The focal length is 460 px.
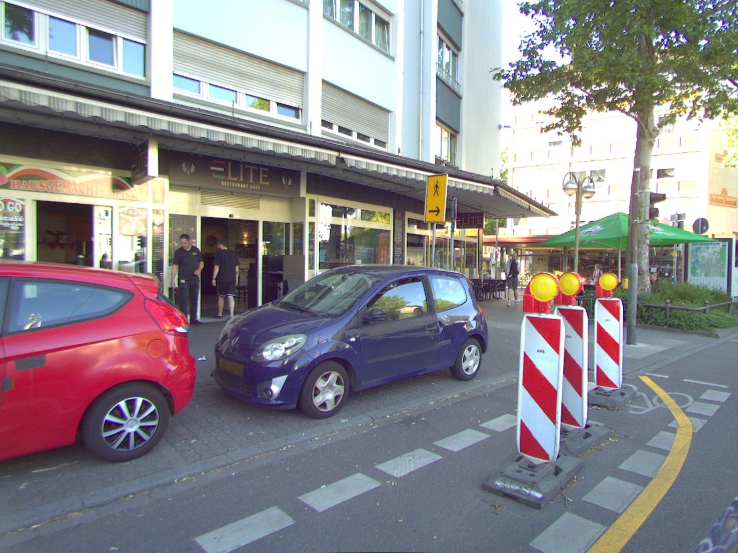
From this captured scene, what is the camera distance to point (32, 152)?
7727 mm

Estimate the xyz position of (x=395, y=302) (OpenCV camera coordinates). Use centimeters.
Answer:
(40, 39, 694)

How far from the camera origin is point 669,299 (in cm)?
1180

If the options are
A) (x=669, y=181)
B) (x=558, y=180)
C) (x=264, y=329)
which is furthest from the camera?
(x=558, y=180)

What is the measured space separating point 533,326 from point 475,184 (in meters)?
3.85

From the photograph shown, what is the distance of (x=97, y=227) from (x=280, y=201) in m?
4.16

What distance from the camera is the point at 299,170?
10.9 metres

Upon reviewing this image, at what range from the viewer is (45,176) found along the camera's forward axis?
7.84m

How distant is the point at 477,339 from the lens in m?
6.17

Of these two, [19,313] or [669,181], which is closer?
[19,313]

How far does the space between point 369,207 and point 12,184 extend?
7879mm

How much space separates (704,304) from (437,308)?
9.13m

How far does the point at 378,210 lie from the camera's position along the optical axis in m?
13.9

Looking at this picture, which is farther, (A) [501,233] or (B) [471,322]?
(A) [501,233]

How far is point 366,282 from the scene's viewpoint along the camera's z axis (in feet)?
16.9

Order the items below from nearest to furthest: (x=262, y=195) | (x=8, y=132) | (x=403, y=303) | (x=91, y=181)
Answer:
(x=403, y=303) < (x=8, y=132) < (x=91, y=181) < (x=262, y=195)

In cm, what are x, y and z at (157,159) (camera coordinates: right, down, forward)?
(-411, -219, 899)

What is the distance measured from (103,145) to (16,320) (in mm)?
6283

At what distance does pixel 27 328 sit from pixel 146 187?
635cm

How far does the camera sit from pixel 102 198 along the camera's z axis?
843cm

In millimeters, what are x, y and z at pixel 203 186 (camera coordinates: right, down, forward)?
(-3683, -1932, 10269)

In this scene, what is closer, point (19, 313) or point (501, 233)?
point (19, 313)

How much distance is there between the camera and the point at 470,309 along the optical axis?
6.07 m
